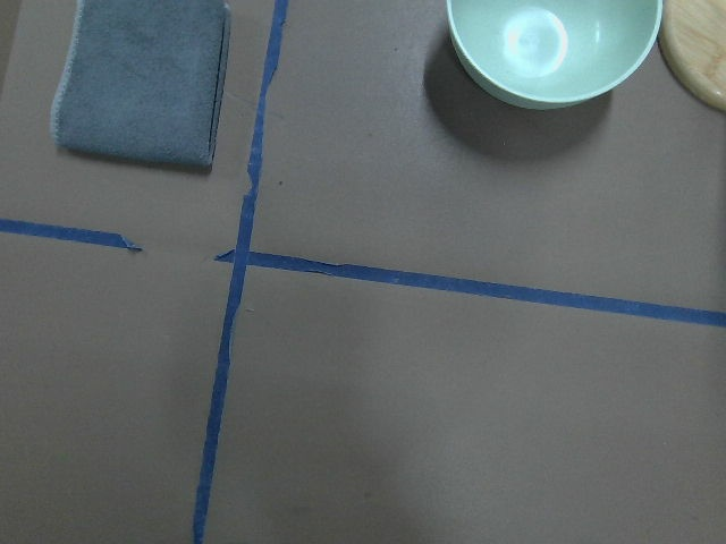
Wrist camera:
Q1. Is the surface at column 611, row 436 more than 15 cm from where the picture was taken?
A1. yep

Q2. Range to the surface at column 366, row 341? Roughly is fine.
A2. 38 cm

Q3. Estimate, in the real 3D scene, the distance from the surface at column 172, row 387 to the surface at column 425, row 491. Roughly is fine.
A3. 19 cm

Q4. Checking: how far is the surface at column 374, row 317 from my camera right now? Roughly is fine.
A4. 38 cm

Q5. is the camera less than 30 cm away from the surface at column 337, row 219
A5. nope

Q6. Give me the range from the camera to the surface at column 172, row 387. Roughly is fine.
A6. 38 cm

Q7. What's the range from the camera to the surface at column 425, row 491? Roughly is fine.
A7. 37 cm

